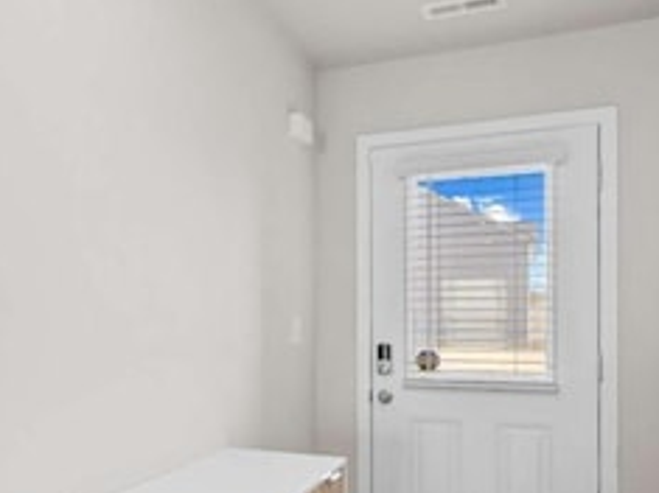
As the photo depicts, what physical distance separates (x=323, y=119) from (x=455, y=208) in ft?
2.65

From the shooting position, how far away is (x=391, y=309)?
394cm

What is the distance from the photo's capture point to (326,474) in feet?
7.91

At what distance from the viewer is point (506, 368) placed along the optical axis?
380cm

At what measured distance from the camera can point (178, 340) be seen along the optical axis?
2392mm

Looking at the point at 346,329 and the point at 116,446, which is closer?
the point at 116,446

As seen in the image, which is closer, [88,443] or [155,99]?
[88,443]

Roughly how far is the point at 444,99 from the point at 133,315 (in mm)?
2328

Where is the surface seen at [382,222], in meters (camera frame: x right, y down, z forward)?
(0.22, -0.10, 3.99)

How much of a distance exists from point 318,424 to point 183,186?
1892 mm

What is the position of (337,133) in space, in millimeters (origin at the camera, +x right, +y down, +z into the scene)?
(1, -561, 4102)

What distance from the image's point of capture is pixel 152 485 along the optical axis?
2.10 meters

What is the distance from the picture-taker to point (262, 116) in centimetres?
332

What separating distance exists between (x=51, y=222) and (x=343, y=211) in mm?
2404

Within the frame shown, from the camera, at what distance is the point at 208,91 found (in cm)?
277

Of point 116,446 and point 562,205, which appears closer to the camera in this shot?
point 116,446

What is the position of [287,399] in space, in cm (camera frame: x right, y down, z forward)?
(-21, 70, 351)

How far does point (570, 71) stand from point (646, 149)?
48 cm

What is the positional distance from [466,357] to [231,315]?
1.41 meters

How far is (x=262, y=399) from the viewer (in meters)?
3.17

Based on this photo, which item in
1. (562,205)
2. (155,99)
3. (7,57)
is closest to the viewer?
(7,57)

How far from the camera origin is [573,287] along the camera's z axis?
3.77 meters

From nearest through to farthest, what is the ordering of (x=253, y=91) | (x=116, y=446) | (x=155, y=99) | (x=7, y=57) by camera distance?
(x=7, y=57)
(x=116, y=446)
(x=155, y=99)
(x=253, y=91)
